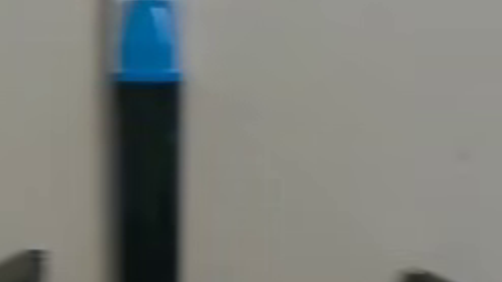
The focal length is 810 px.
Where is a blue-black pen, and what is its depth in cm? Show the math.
Pixel: (143, 19)
Endpoints: (116, 227), (177, 227)
Apparent size = 177 − 116 = 61 px
Physical size ≈ 1.1 cm
Distance = focal length × physical size / apparent size = 810 × 1.1 / 61 = 14.6 cm
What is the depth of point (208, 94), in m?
0.14
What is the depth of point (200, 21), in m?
0.14
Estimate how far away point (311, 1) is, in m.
0.13
